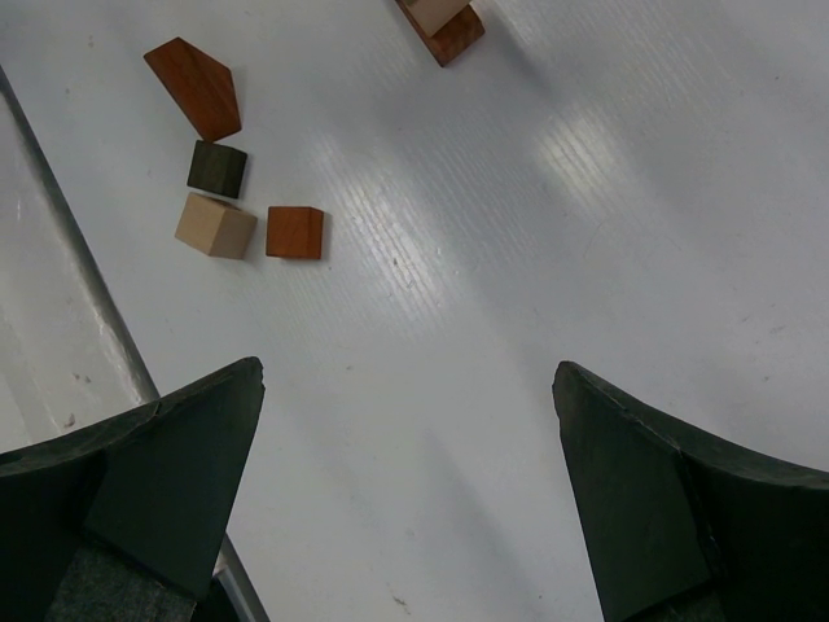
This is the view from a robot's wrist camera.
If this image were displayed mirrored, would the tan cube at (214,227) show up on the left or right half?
right
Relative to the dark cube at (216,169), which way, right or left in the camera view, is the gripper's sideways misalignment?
right
